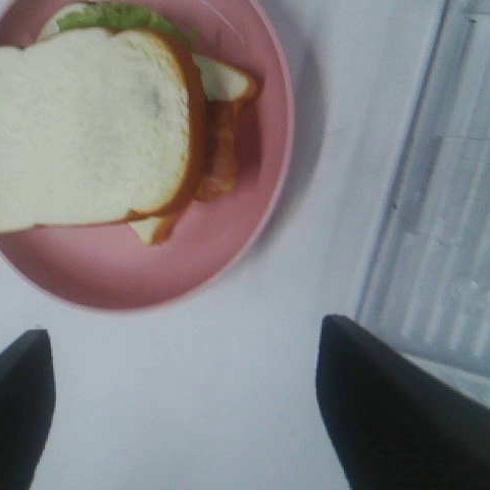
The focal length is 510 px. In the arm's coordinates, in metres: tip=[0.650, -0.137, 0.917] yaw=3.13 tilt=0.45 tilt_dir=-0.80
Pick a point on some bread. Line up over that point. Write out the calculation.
Bread: pixel (92, 112)
Going straight down, the gripper lands at: (270, 267)
Gap right in the picture ≈ -0.081 m
Gap up in the picture ≈ 0.080 m
Picture right, in the arm's axes = (cos(yaw), sin(yaw)) = (cos(3.13), sin(3.13)) = (-1.000, 0.012)
Picture up, in the arm's axes = (-sin(yaw), cos(yaw)) = (-0.012, -1.000)
Move = gap right × picture right + gap up × picture up = -0.081 × (-1.000, 0.012) + 0.080 × (-0.012, -1.000) = (0.080, -0.081) m
Goal = tip + move = (0.650, -0.137) + (0.080, -0.081) = (0.730, -0.218) m
Distance to move = √(0.080² + (-0.081)²) = 0.114 m
Lined up before moving (within 0.02 m)? 0.114 ≥ 0.02, so no
